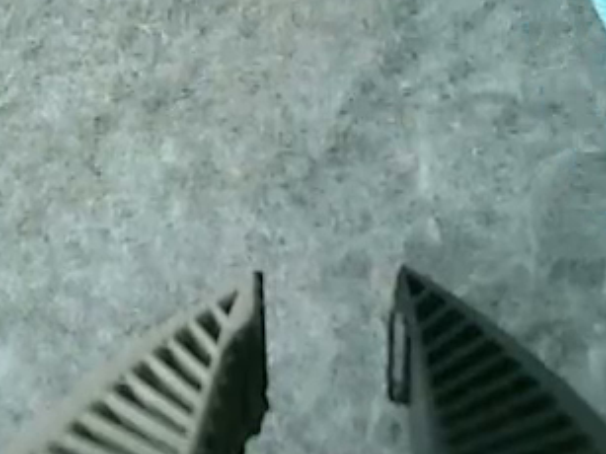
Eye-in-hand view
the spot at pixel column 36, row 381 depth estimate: 0.216 metres.
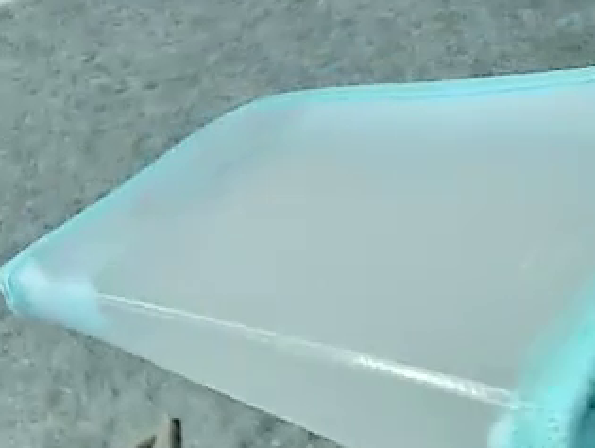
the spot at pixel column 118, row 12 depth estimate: 0.442 metres.
